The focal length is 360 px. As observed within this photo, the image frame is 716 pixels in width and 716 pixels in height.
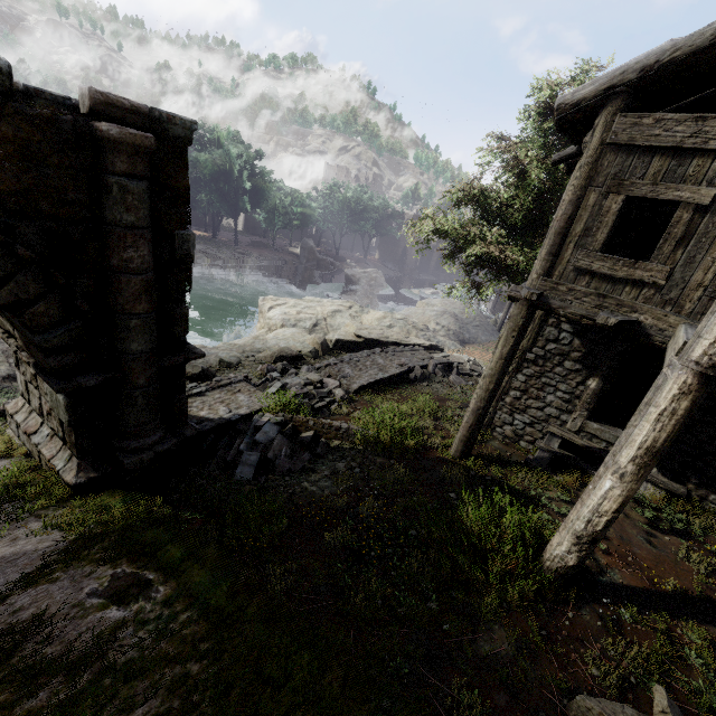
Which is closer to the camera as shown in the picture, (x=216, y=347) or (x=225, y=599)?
(x=225, y=599)

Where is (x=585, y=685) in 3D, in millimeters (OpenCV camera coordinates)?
(2490, 3579, 3916)

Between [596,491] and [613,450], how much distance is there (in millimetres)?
567

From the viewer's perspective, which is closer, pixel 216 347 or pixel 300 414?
pixel 300 414

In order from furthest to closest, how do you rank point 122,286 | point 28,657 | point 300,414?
point 300,414 > point 122,286 > point 28,657

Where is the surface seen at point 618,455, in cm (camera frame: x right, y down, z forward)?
(312, 118, 430)

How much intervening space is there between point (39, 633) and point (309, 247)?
4925 cm

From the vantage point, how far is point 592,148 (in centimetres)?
595

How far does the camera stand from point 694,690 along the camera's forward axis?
13.2 ft

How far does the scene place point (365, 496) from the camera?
6785 mm

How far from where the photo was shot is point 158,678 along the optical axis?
3.33m

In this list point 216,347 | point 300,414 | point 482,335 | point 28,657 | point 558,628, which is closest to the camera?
point 28,657

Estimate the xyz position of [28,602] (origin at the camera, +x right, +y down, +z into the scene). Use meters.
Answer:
(-3.61, 2.68, 3.92)

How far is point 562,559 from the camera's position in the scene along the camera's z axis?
483 cm

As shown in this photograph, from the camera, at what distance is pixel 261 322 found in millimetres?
21078

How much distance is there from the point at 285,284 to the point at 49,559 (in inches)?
1495

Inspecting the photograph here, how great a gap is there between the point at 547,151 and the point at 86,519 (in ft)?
61.1

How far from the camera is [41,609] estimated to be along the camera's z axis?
12.7ft

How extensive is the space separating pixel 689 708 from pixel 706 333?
4.01 meters

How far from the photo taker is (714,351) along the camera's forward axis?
11.7 ft

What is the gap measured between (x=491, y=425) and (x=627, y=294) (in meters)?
5.15

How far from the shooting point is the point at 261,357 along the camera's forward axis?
14414mm

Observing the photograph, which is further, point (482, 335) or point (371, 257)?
point (371, 257)
